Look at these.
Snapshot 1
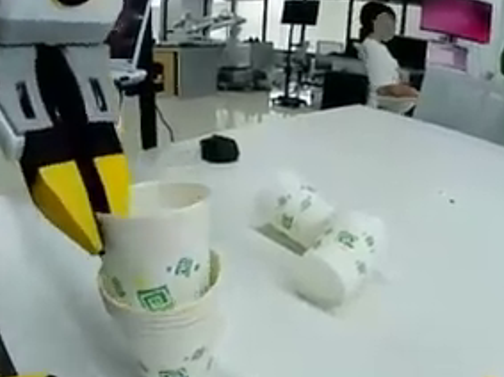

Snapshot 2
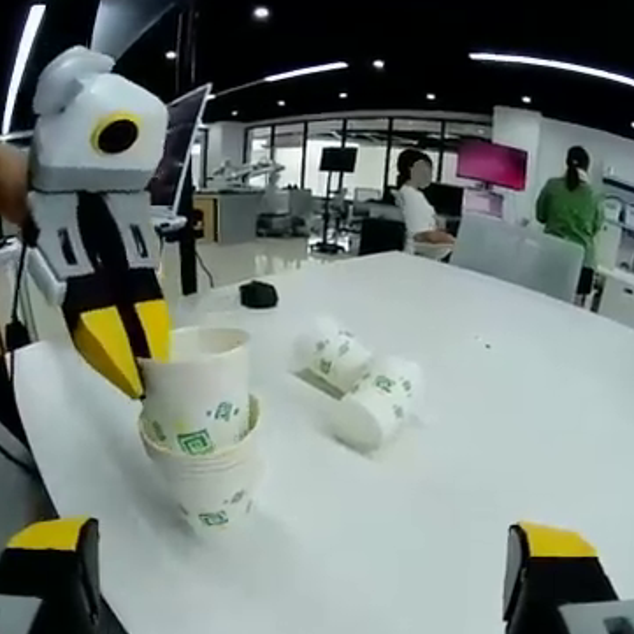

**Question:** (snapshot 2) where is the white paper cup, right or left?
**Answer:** Left.

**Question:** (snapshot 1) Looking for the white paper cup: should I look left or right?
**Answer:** Left.

